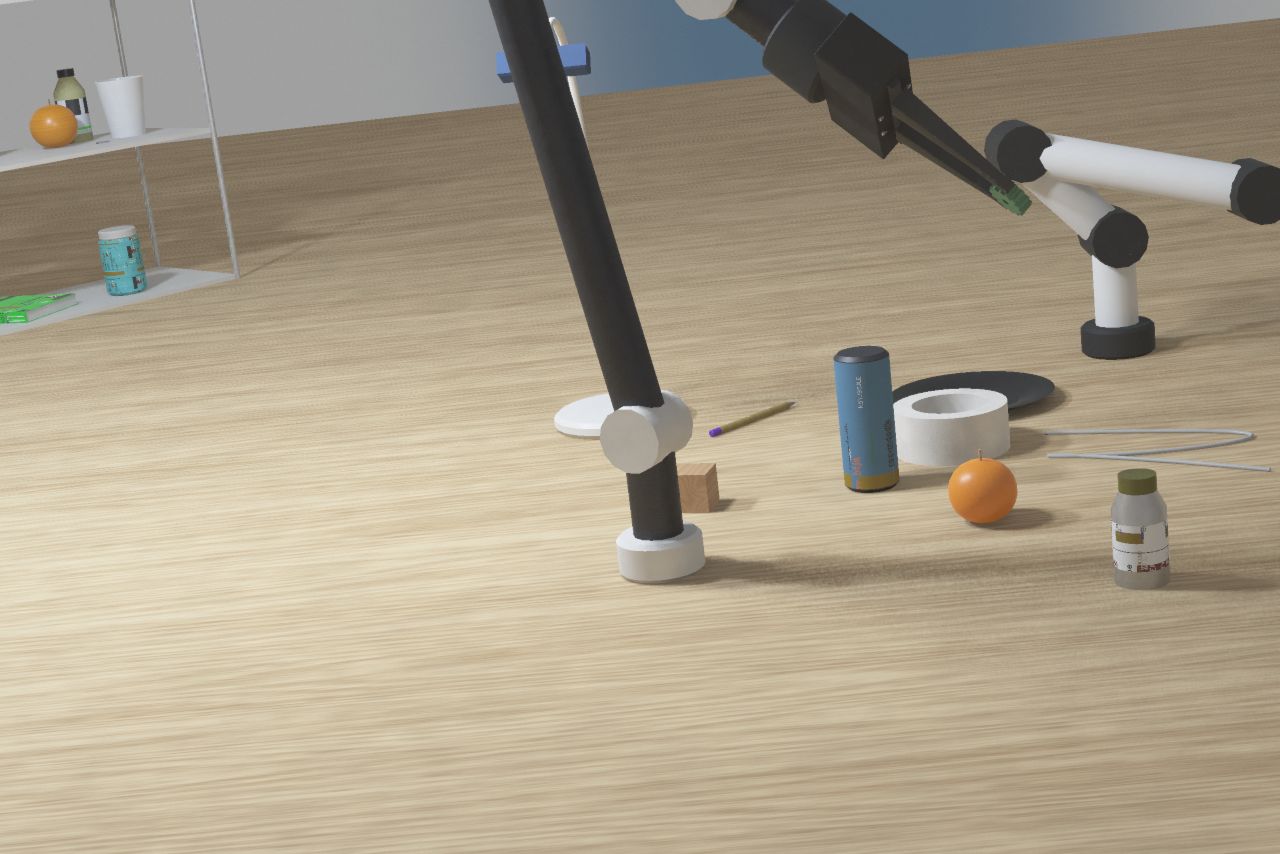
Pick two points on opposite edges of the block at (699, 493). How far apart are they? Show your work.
Physical span: about 4.7 cm
Edge pixels: (696, 463), (701, 512)
Apparent span = sqrt((701 - 696)^2 + (512 - 463)^2) = 49 px
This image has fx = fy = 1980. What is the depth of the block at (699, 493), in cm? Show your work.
Depth = focal length * physical span / apparent span = 1980 * 4.7 / 49 = 189.9 cm
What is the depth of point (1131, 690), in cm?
138.4
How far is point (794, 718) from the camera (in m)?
1.403
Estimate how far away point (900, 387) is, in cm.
221.6
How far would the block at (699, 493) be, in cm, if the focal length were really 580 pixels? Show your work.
Depth = focal length * physical span / apparent span = 580 * 4.7 / 49 = 55.6 cm
